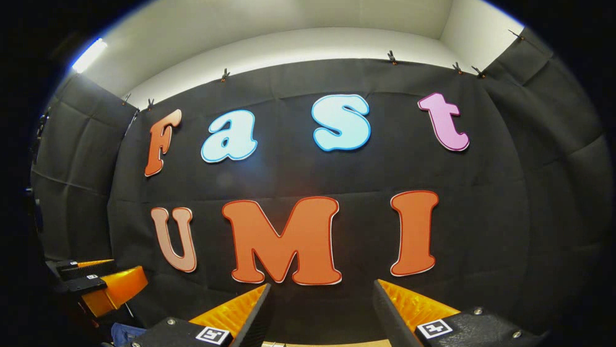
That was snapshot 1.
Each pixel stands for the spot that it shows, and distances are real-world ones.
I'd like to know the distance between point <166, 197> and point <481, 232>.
107.4 cm
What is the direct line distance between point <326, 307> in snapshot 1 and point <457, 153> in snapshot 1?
65.7 cm
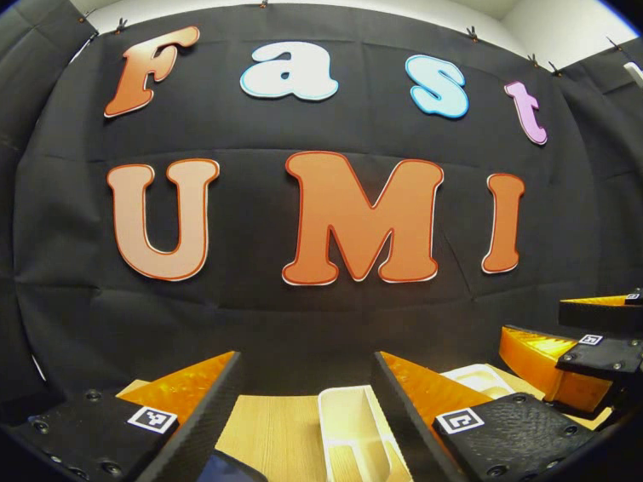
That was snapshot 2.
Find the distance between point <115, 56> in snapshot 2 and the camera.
42.9 cm
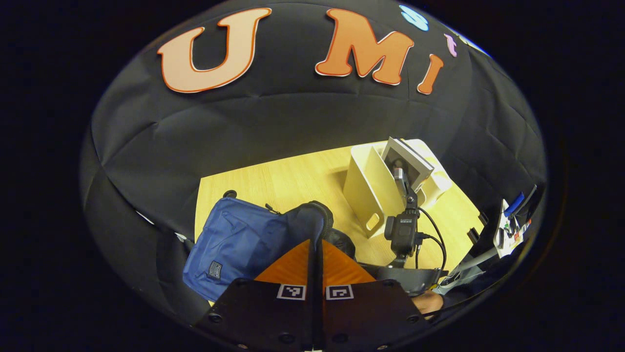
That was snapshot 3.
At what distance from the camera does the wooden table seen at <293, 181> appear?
57.1 cm
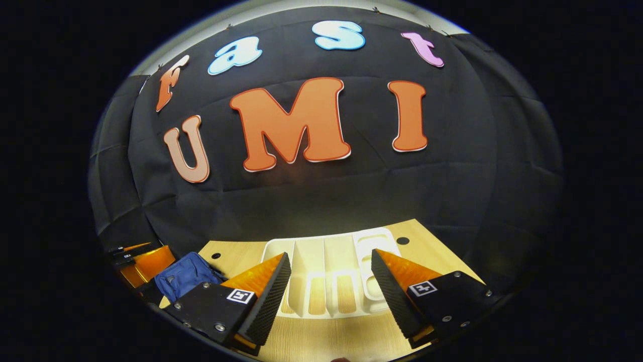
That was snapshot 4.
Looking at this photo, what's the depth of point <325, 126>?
41.5 cm
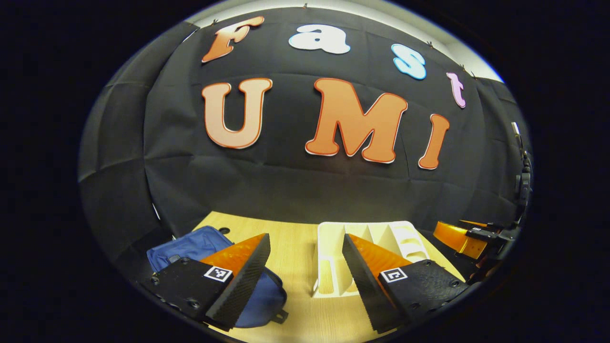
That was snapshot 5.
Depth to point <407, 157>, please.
51.3 cm
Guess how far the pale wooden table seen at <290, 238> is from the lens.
59.2 cm
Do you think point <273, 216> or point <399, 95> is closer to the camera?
point <399, 95>
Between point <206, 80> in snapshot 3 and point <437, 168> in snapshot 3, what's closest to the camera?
point <206, 80> in snapshot 3
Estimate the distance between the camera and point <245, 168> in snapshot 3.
60.9 cm
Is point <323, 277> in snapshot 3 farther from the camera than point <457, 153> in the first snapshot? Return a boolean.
false
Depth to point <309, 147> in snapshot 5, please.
50.8 cm
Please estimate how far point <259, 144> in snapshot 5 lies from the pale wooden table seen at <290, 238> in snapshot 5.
44.8 cm
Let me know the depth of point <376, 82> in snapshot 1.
55.8 cm
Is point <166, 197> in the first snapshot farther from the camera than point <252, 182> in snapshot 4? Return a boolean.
true
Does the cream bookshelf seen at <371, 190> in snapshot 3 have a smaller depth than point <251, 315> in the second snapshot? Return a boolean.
true
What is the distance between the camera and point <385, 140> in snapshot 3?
74.2 cm
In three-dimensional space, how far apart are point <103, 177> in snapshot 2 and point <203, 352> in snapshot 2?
56.0 cm
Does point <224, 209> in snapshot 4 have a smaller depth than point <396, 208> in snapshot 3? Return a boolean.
false
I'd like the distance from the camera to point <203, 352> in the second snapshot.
58.9 cm
